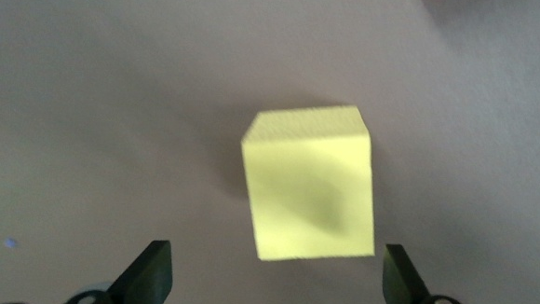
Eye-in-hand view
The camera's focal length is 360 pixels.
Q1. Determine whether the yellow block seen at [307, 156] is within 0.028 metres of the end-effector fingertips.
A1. Nope

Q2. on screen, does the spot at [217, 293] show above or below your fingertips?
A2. Below

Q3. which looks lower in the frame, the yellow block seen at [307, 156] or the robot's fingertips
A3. The robot's fingertips

